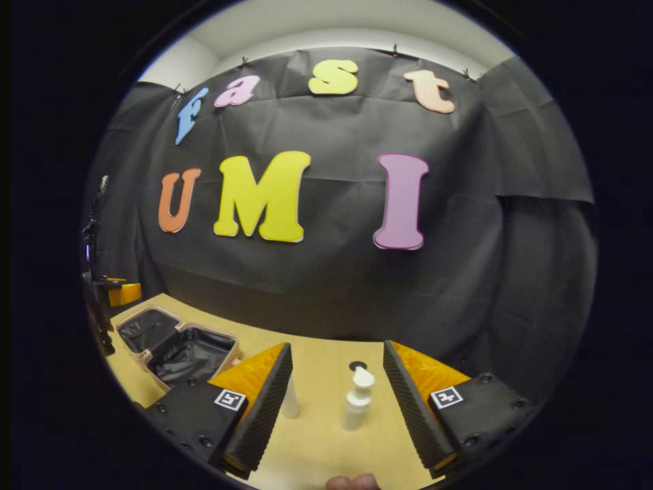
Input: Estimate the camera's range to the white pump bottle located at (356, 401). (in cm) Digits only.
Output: 29.3
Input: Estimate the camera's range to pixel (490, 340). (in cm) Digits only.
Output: 61.6
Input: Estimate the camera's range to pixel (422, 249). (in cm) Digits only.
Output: 64.2
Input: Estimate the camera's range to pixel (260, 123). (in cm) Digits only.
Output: 64.9
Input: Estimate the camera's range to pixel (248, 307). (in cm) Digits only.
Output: 73.2
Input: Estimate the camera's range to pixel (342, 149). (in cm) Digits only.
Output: 62.9
